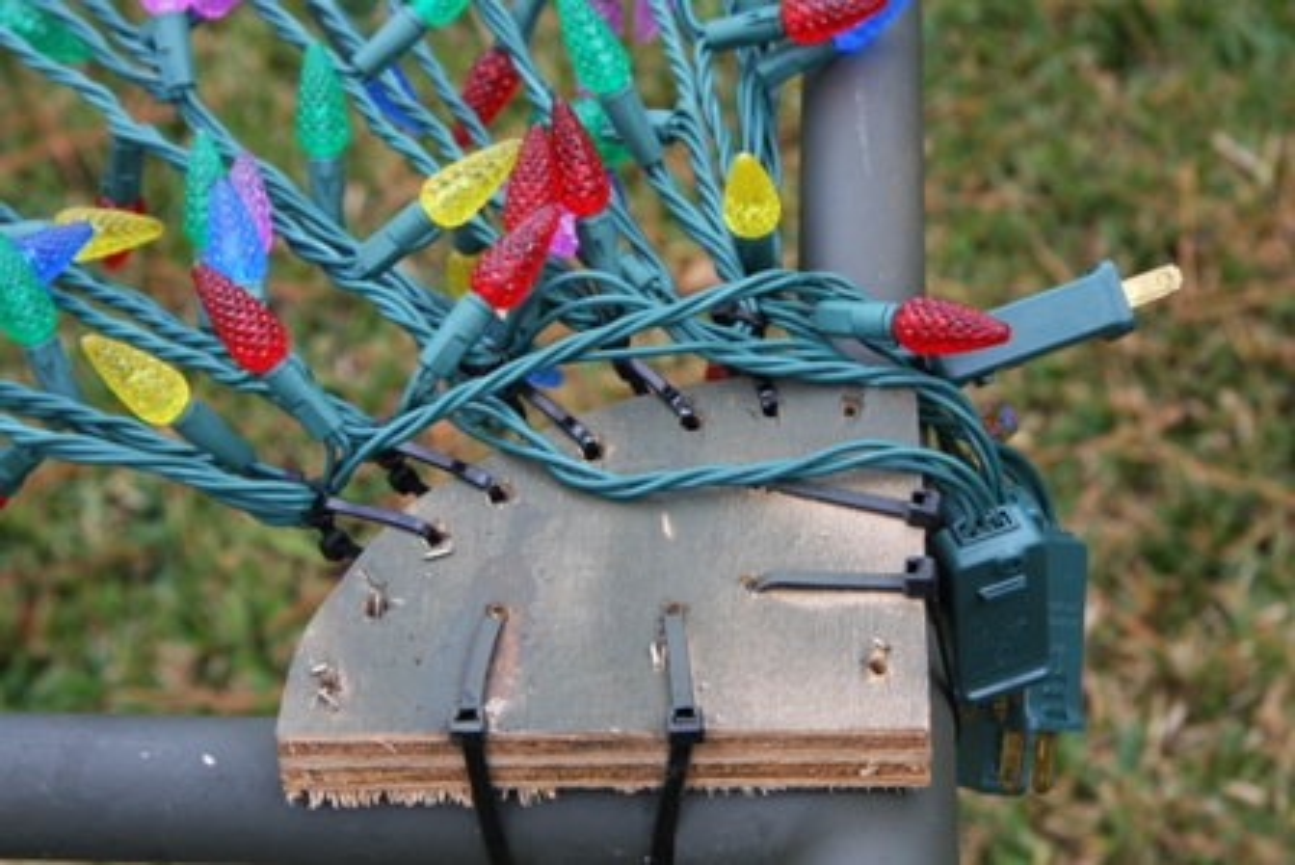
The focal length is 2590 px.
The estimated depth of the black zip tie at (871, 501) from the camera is 578 mm.
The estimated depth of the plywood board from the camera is 569 mm.
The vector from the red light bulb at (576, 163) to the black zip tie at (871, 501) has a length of 104 mm.
